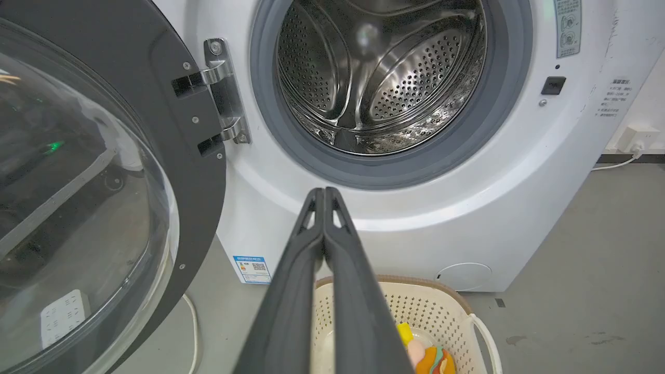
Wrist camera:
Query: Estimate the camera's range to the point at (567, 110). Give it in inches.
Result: 12.2 in
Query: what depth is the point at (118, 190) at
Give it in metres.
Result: 0.265 m
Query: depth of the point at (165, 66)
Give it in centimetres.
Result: 25.0 cm
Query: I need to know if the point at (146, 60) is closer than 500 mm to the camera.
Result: yep
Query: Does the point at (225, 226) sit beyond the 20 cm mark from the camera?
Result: yep
